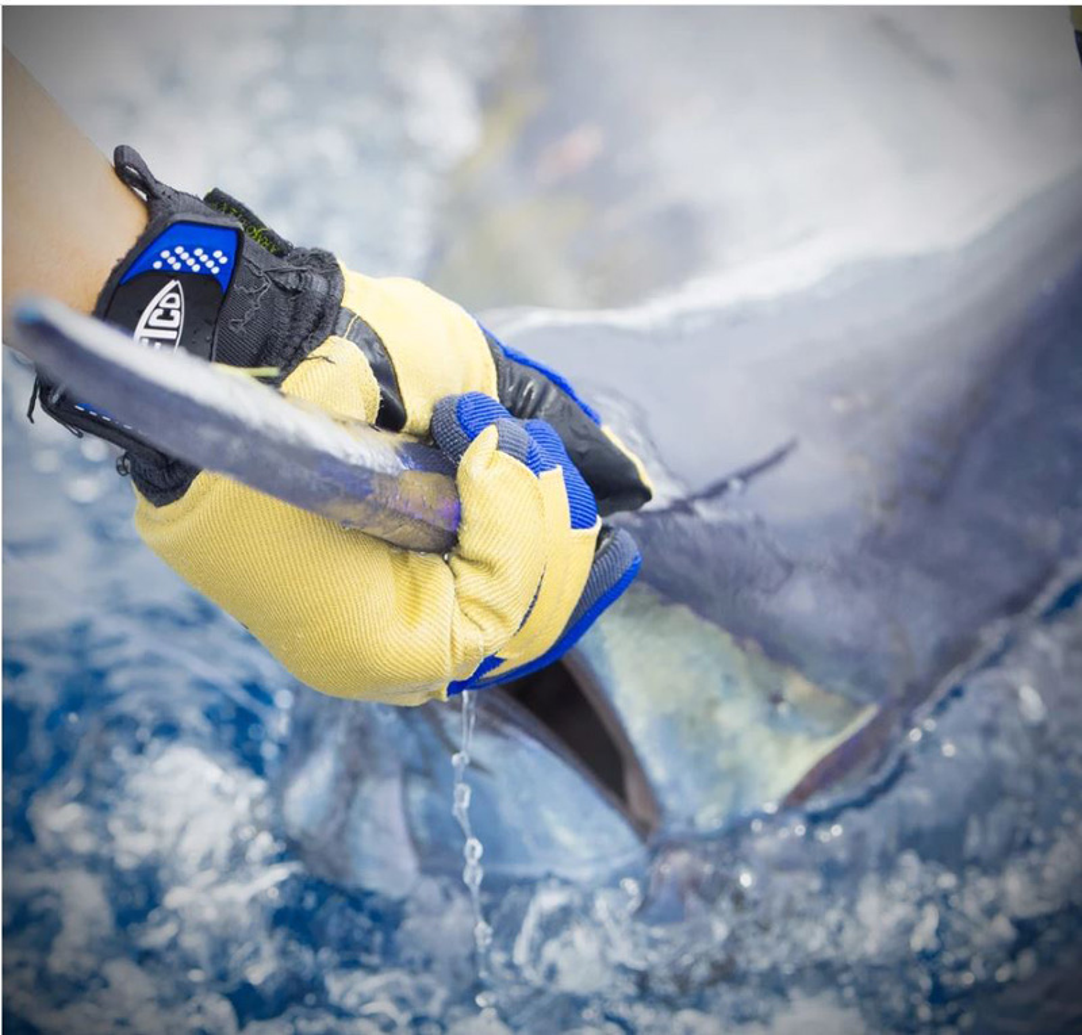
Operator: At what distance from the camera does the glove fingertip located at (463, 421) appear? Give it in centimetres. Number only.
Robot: 52.9
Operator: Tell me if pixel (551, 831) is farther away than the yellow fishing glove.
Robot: yes
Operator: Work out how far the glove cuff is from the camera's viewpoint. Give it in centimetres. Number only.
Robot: 49.1
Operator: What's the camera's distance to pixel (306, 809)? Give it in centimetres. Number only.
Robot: 72.9
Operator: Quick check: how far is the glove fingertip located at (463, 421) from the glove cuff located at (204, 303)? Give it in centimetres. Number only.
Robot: 9.2
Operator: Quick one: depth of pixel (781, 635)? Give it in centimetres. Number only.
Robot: 70.2
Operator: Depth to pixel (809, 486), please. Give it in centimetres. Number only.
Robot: 71.6
